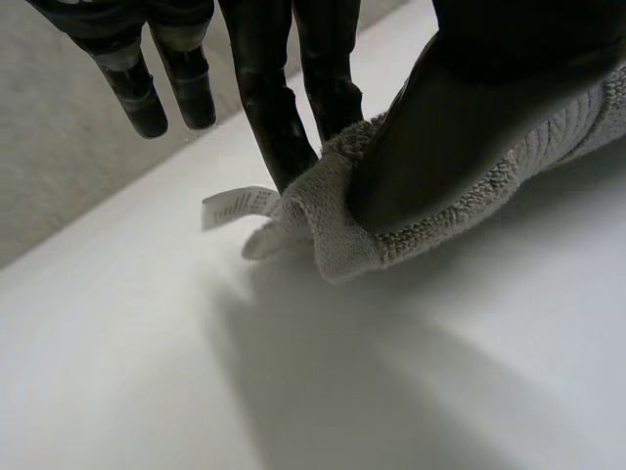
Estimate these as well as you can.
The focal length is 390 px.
**Tell me the distance from the viewpoint to point column 51, row 384. Use metres. Round it.**
0.25 m.

**How much distance separates the camera from point column 201, row 169? Use metres. Round it.**
0.48 m.

**Find out if point column 292, row 441 is farther than 0.4 m from the camera**
No.

**Checking: how far is point column 54, row 311 from point column 51, row 384? Use metres. Round it.**
0.10 m.

**how far past point column 607, row 401 is point column 284, row 323, depth-wise
Use metres. Round it.**
0.08 m.

**Which has the lower depth value, point column 574, row 231 or point column 54, row 311?**
Point column 574, row 231.

**How far is point column 201, row 169 located from point column 292, row 441? Use metres. Round it.**
0.39 m.

